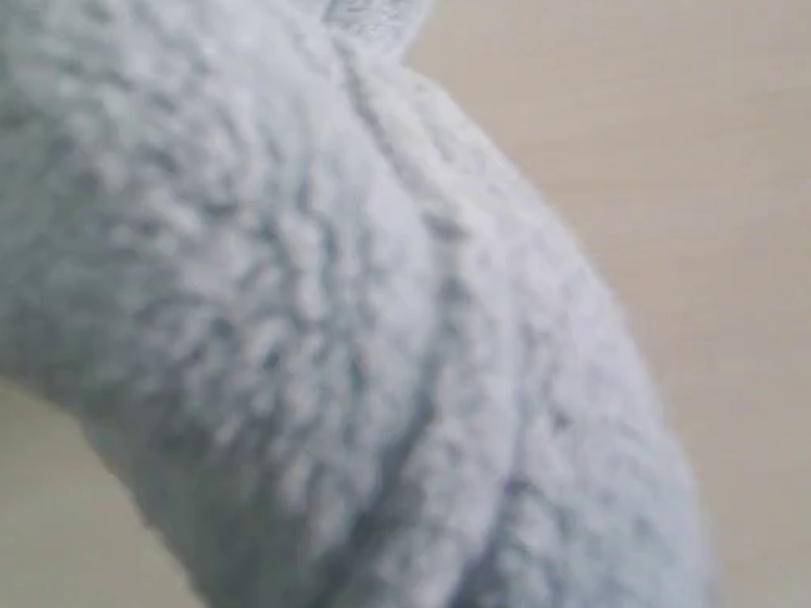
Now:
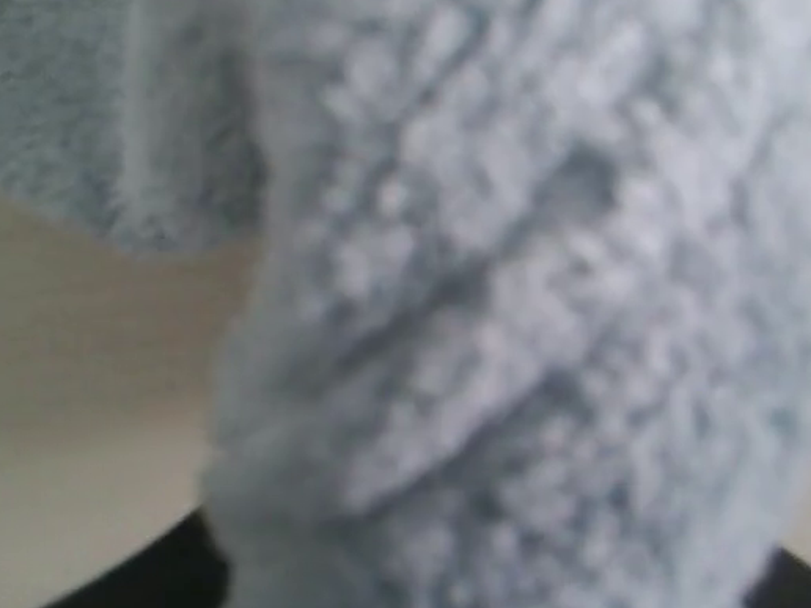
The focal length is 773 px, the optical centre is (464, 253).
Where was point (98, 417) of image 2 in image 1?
[64, 461]
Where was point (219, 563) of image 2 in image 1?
on the gripper
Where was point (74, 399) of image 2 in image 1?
[43, 447]
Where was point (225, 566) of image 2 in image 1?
on the gripper
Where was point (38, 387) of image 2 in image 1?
[11, 438]
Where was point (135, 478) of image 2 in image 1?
[98, 516]
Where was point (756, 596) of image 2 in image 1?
on the gripper
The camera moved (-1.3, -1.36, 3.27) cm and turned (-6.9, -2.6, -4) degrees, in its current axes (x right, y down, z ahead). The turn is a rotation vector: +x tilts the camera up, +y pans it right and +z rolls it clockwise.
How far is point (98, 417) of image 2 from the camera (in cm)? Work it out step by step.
Match in image 1: (64, 461)
Lens distortion: small
With the camera's turn undone = (64, 461) rotated by (6.9, 2.6, 4) degrees = (106, 335)
Shift in y = 335 - 417 = -82 px
Pixels from centre = 335 - 253 = 82 px
Depth = (focal length * move down - pixels from centre * move ahead) / shift = (773 * (-1.36) - 82 * 3.27) / (-82) = (-1051.28 - 268.14) / (-82) = -1319.42 / (-82) = 16.1 cm
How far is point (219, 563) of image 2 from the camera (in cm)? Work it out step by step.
Match in image 1: it moves with the camera, so can't triangulate
Estimated depth ≈ 7.3 cm
